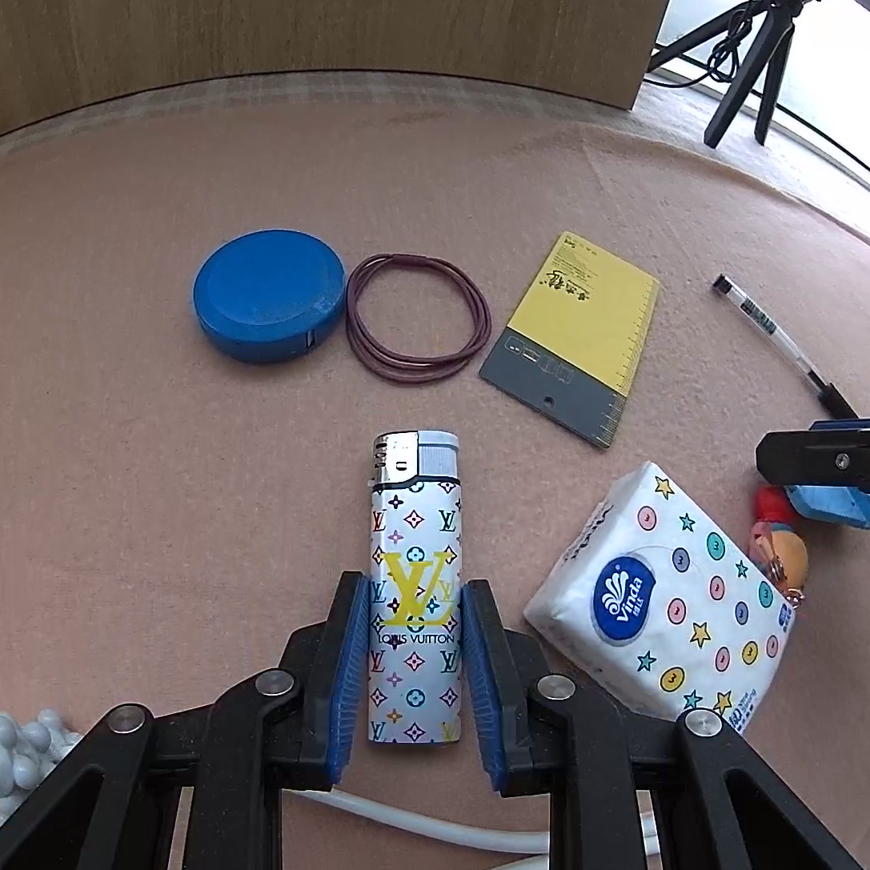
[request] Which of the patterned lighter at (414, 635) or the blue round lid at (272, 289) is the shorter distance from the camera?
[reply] patterned lighter
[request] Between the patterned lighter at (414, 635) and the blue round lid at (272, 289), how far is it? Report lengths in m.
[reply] 0.110
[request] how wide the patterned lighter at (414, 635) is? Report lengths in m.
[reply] 0.021
